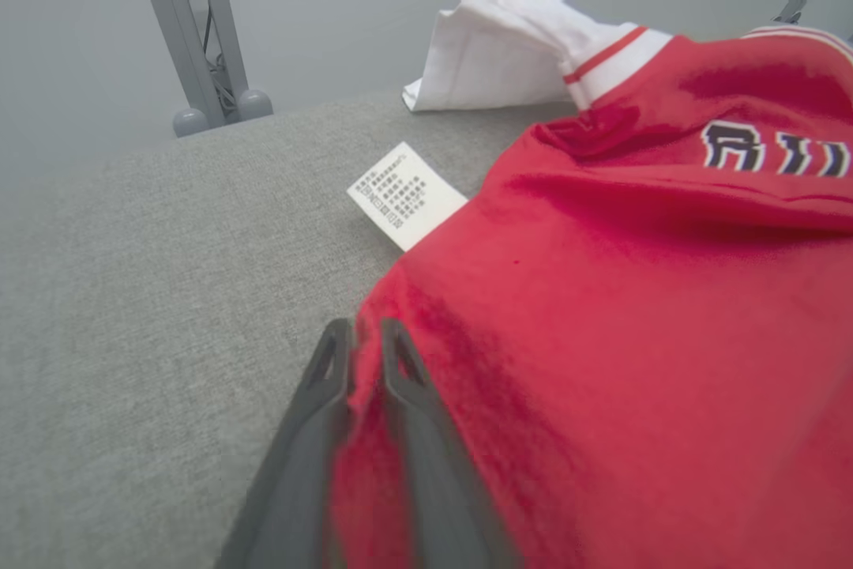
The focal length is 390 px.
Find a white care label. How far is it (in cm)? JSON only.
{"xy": [402, 194], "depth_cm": 12.1}
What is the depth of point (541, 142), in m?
0.149
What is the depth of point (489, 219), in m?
0.109
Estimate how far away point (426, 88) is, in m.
0.184
